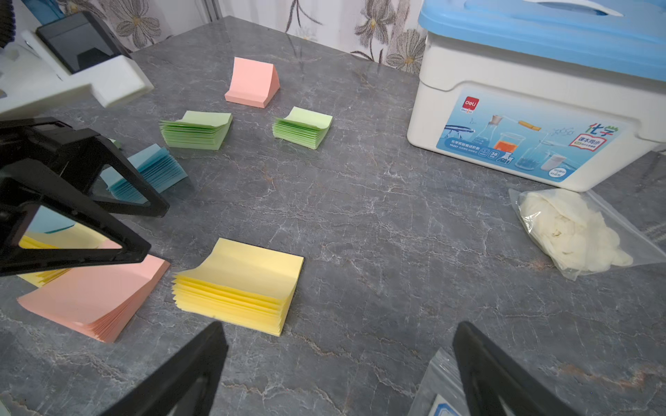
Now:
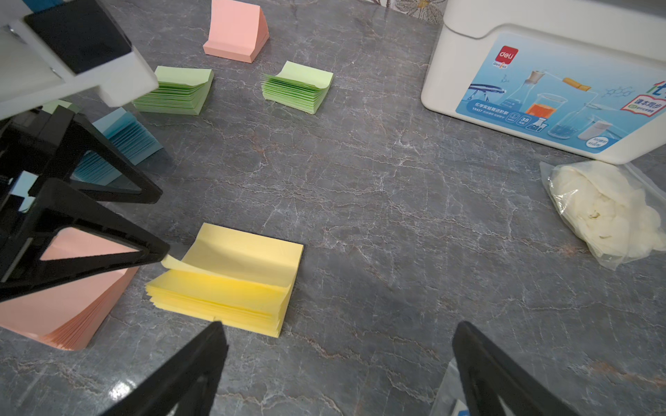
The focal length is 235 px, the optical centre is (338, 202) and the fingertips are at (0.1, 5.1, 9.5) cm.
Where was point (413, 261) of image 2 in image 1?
[399, 273]
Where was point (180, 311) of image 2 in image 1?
[196, 312]
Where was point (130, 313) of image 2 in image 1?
[153, 313]
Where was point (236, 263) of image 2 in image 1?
[244, 272]
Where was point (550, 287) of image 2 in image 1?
[521, 297]
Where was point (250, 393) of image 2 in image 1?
[253, 385]
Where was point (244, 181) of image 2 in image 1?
[254, 204]
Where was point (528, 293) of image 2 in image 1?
[502, 302]
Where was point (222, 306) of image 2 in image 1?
[232, 308]
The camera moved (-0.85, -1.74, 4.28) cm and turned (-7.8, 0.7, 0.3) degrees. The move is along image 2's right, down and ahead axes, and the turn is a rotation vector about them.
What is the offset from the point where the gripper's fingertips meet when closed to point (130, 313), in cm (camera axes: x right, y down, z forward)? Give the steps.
Same point in image 1: (153, 313)
Lens distortion: small
Corrected for the turn = (153, 313) rotated by (7.8, -0.7, -0.3) degrees = (159, 278)
Parallax in y = 278 − 313 = -35 px
Pixels from centre = 278 − 202 = 76 px
Depth = (focal length × move down − pixels from centre × move ahead) / parallax = (235 × (-1.74) − 76 × 4.28) / (-35) = (-408.9 − 325.28) / (-35) = -734.18 / (-35) = 21.0 cm
Right of the camera ≈ -18.7 cm
Down from the camera ≈ 9.3 cm
From the fingertips = (right, down, depth) − fingertips = (-18.7, 9.3, 21.0) − (0.1, 5.1, 9.5) = (-18.8, 4.2, 11.5) cm
Between the fingers? no
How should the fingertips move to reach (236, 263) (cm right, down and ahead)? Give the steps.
Same point in image 1: (244, 272)
Lens distortion: small
Corrected for the turn = (244, 272) rotated by (7.8, -0.7, -0.3) degrees = (244, 239)
Parallax in y = 239 − 263 = -24 px
Pixels from centre = 239 − 202 = 37 px
Depth = (focal length × move down − pixels from centre × move ahead) / parallax = (235 × (-1.74) − 37 × 4.28) / (-24) = (-408.9 − 158.36) / (-24) = -567.26 / (-24) = 23.6 cm
Right of the camera ≈ -10.3 cm
Down from the camera ≈ 5.8 cm
From the fingertips = (right, down, depth) − fingertips = (-10.3, 5.8, 23.6) − (0.1, 5.1, 9.5) = (-10.4, 0.7, 14.1) cm
Between the fingers? no
